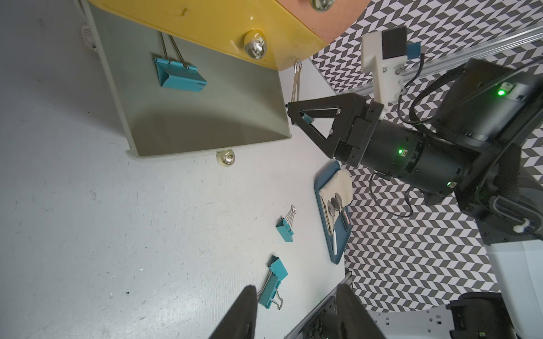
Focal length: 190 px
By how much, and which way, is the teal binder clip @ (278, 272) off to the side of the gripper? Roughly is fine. The left/right displacement of the teal binder clip @ (278, 272) relative to the tool tip is 0.02 metres to the left.
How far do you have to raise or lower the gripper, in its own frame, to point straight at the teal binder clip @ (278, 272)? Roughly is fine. For the arm to point straight at the teal binder clip @ (278, 272), its up/down shift in gripper coordinates is 0.25 metres down.
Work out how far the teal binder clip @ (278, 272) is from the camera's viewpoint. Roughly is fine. Measured from the camera, the teal binder clip @ (278, 272) is 0.40 metres away.
